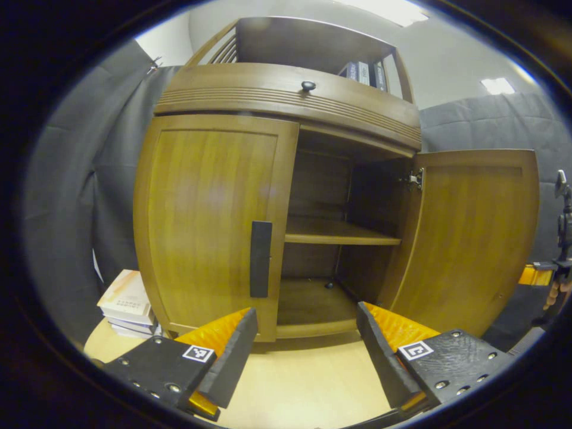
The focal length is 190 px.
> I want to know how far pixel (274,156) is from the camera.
roughly 31 cm
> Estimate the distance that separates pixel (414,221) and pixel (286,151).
roughly 29 cm
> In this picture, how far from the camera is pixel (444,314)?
roughly 20 cm
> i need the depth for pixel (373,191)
roughly 54 cm
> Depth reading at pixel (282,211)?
roughly 32 cm
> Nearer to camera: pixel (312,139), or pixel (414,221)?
pixel (414,221)
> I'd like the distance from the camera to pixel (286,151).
roughly 31 cm
